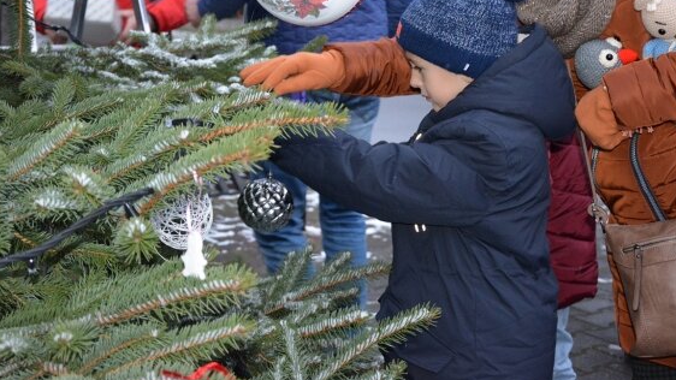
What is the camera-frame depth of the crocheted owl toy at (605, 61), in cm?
227.7
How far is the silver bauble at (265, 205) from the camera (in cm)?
195.4
